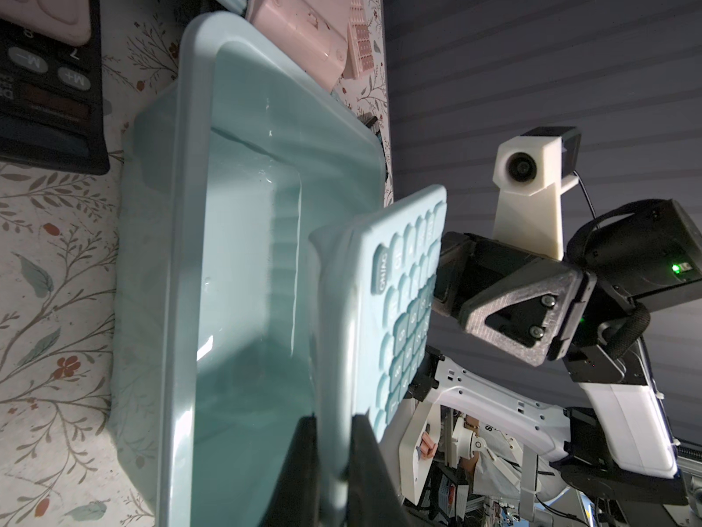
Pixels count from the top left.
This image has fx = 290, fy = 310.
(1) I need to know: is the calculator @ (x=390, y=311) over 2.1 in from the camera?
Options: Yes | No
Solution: Yes
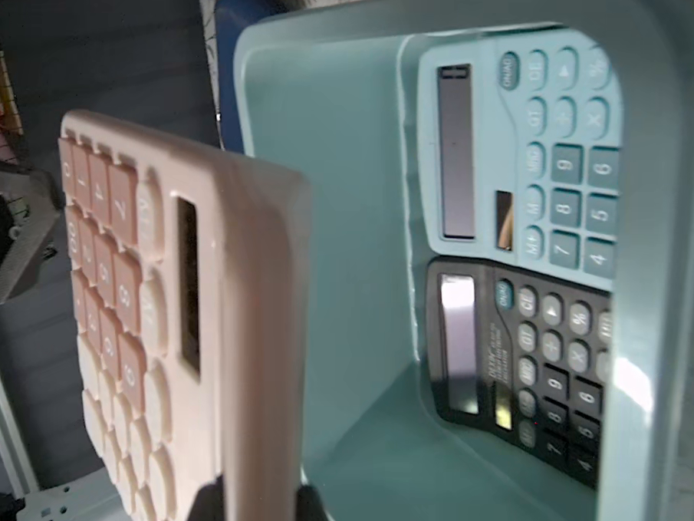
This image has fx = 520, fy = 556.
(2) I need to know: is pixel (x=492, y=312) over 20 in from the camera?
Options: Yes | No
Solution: No
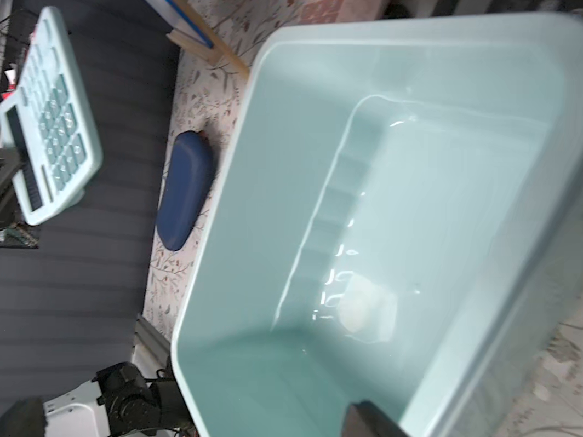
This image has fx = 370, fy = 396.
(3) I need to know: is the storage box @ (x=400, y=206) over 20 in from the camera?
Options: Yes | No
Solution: No
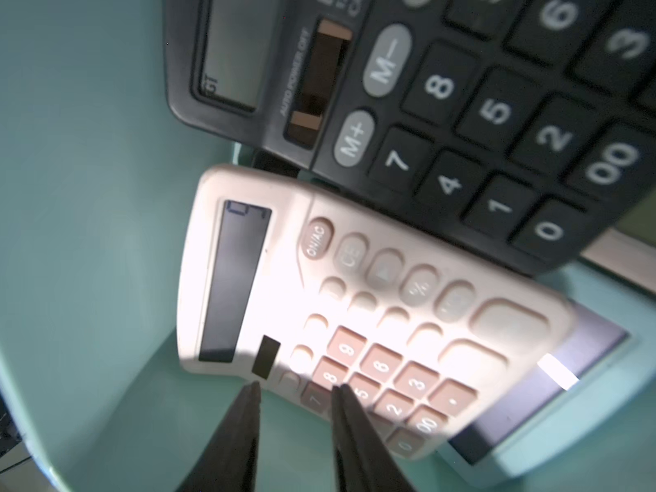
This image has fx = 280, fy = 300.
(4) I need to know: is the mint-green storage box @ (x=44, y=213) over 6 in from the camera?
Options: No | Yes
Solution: No
